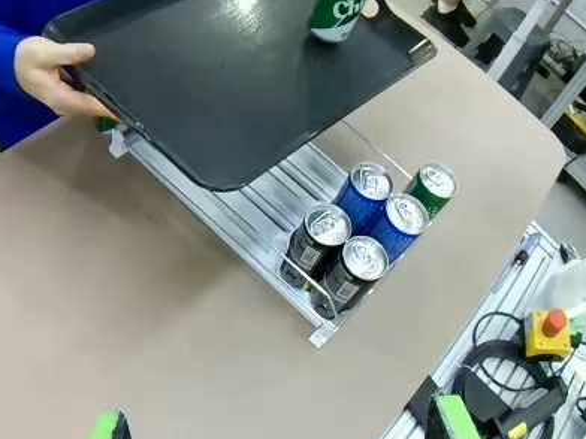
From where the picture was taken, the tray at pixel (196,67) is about 55.8cm away.
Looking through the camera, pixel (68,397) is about 51.7cm away.
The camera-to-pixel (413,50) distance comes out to 66.4cm.
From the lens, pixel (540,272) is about 101.2cm away.
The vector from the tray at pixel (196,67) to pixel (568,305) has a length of 76.7cm.
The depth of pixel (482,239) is 80.1cm.
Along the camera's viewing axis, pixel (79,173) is 66.4cm out.
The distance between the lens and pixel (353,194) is 60.0cm.
